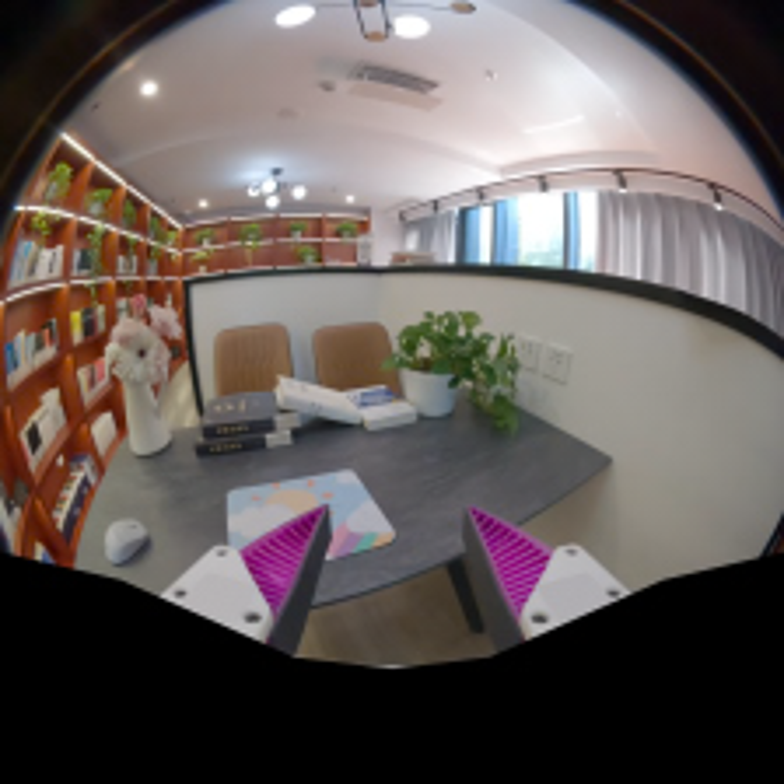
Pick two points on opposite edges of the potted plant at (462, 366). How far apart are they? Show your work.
Actual size ≈ 32.2 cm
Opposite edges: (392, 353), (516, 376)
Size in pixels = √((516 − 392)² + (376 − 353)²) = 126 px
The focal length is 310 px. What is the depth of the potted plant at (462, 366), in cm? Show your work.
Depth = focal length × actual size / size in pixels = 310 × 32.2 / 126 = 79.2 cm
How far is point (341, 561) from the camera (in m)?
0.380
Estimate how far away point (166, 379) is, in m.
0.551
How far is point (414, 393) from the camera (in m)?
0.826
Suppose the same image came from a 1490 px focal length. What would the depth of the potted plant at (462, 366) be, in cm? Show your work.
Depth = focal length × actual size / size in pixels = 1490 × 32.2 / 126 = 380.8 cm
